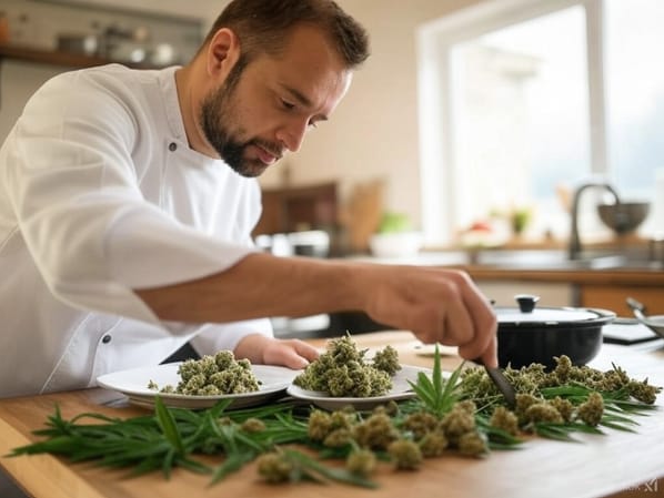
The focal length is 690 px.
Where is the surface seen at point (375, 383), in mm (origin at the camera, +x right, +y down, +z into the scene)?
(60, 183, 946)

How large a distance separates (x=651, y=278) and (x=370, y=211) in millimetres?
2455

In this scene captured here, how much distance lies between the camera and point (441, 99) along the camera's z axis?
4583 millimetres

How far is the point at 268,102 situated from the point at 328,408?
675 millimetres

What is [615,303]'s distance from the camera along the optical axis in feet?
8.84

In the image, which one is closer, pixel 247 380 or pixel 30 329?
pixel 247 380

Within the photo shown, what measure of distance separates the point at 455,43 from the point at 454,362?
11.3ft

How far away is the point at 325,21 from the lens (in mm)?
1315

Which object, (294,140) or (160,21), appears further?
(160,21)

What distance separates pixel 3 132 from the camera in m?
4.87

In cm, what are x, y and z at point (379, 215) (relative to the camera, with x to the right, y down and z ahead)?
(32, -23, 475)

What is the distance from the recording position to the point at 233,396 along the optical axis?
36.3 inches

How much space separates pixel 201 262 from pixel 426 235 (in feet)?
12.4

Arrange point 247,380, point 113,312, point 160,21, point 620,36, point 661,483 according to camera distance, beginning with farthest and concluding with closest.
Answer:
1. point 160,21
2. point 620,36
3. point 247,380
4. point 113,312
5. point 661,483

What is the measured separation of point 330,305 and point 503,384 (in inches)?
9.7

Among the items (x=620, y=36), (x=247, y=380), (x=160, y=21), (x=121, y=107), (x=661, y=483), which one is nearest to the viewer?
(x=661, y=483)

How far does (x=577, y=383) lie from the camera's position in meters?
0.98

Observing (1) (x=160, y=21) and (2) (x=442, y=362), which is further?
(1) (x=160, y=21)

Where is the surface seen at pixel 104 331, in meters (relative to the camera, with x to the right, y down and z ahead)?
(-0.44, 0.16, 1.36)

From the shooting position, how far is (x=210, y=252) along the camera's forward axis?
80 cm

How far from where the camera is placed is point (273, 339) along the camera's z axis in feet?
4.48

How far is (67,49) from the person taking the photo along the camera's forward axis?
489cm

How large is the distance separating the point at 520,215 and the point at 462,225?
24.9 inches
